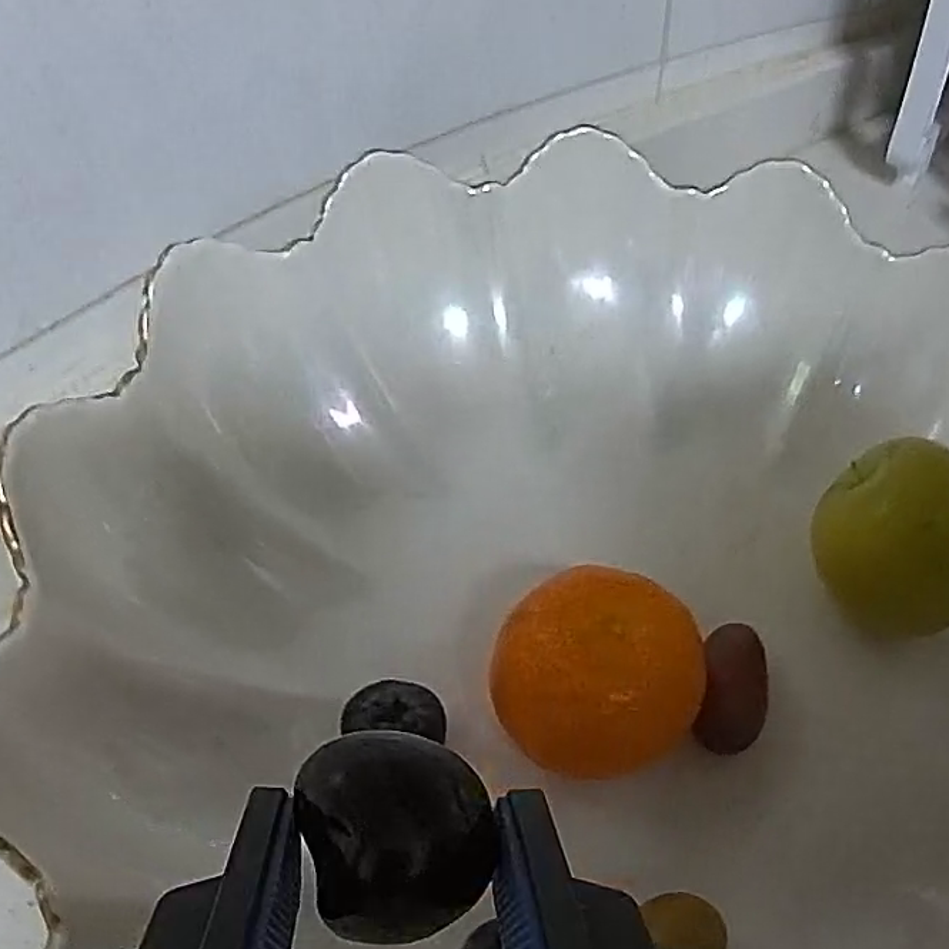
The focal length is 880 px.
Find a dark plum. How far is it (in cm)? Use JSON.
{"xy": [400, 829], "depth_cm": 10.8}
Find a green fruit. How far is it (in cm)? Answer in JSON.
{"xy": [899, 533], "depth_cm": 17.4}
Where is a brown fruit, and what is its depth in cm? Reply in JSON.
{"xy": [732, 714], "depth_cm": 18.2}
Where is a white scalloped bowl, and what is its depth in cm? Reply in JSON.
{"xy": [360, 437], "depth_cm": 22.6}
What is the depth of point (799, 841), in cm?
17.8
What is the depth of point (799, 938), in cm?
16.4
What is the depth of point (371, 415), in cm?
22.7
